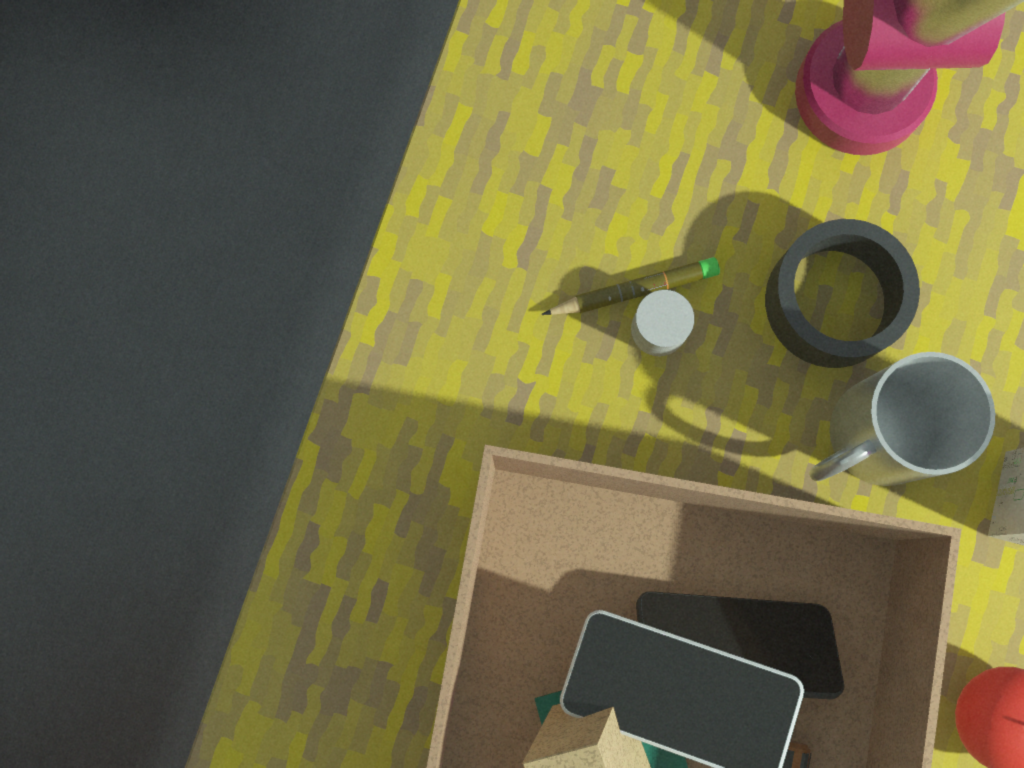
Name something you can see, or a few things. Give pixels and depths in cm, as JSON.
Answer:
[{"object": "mug", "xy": [913, 420], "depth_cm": 92.6}, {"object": "phone", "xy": [682, 694], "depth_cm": 82.7}]

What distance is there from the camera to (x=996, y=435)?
3.045 ft

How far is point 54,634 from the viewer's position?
1.661 m

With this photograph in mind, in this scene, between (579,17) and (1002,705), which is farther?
(579,17)

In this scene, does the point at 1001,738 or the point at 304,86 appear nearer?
the point at 1001,738

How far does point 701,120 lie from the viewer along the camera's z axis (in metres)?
0.962

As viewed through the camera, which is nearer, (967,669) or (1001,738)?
(1001,738)

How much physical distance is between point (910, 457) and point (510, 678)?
32.5 cm

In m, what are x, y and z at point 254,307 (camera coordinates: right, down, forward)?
(-0.344, -0.102, 1.722)

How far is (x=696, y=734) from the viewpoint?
0.821 metres

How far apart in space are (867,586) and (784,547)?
0.064m

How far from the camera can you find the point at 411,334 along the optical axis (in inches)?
37.00

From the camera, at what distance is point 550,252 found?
0.948 metres

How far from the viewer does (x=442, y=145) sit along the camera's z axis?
96.0 centimetres

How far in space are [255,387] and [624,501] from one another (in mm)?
896

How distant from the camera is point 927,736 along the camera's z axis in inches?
30.76

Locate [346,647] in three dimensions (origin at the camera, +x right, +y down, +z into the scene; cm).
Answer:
(-11.6, 18.5, 90.8)

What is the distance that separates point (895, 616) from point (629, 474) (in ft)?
0.757
